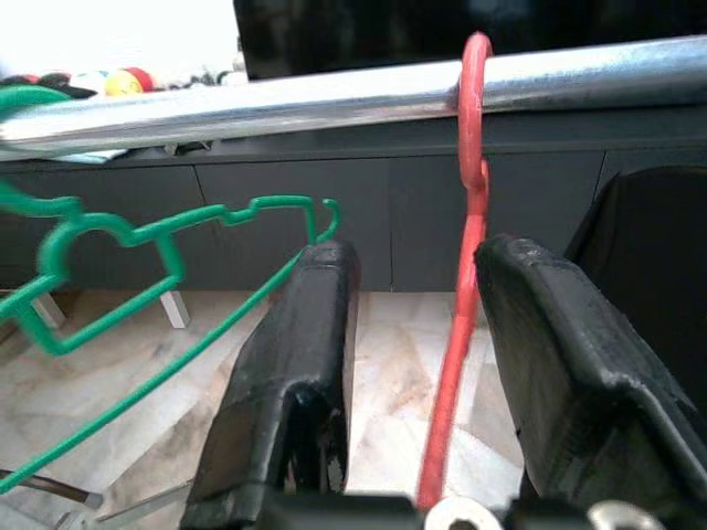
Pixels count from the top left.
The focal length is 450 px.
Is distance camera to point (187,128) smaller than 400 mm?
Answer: yes
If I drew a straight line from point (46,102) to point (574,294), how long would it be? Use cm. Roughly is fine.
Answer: 21 cm
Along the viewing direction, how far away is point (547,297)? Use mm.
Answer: 68 mm
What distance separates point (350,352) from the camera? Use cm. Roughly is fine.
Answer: 7 cm
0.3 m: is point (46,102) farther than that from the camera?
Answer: no
